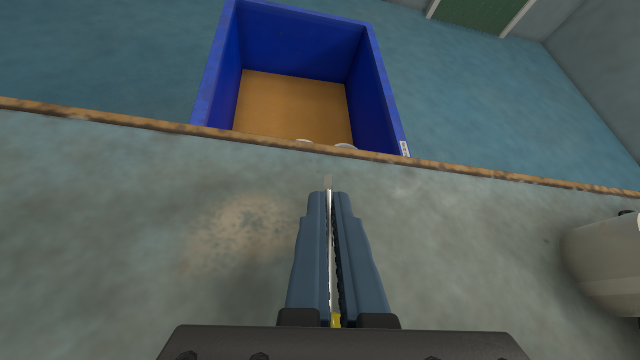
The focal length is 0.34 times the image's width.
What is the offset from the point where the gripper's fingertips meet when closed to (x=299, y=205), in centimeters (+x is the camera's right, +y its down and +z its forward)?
(-2.4, 0.6, 3.4)

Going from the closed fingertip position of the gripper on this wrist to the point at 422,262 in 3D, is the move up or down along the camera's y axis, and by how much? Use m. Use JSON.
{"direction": "down", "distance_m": 0.054}

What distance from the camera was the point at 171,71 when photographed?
1.256m

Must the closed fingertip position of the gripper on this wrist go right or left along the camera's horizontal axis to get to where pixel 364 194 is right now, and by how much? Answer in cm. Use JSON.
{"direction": "right", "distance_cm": 3.6}

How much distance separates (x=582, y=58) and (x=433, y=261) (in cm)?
333.1

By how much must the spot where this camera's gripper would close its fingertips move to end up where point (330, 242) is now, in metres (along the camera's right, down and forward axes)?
(0.001, 0.025, -0.014)

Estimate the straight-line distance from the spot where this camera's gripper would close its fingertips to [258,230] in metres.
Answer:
0.061

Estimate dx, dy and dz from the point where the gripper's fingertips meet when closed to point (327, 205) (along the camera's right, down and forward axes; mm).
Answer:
(-1, 2, -1)

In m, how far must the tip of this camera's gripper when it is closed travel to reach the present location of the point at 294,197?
0.046

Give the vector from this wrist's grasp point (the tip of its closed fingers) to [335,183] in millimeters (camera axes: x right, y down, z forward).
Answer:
(9, -12, 52)

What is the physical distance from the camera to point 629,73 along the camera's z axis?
6.188 feet

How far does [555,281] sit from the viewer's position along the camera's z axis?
21.8cm

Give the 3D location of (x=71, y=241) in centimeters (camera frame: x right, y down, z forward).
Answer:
(-16.3, 4.0, 15.4)

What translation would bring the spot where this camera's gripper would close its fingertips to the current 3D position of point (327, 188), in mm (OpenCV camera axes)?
(0, -9, 7)

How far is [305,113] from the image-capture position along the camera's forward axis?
723 mm

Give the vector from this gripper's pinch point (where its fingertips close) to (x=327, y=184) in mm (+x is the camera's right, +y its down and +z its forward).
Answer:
(0, -12, 10)

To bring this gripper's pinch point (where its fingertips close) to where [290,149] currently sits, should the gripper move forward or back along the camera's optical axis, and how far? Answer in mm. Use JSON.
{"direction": "forward", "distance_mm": 62}

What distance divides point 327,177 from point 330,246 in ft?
0.176

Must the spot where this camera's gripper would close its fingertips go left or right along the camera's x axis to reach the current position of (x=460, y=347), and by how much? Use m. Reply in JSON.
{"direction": "right", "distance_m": 0.026}
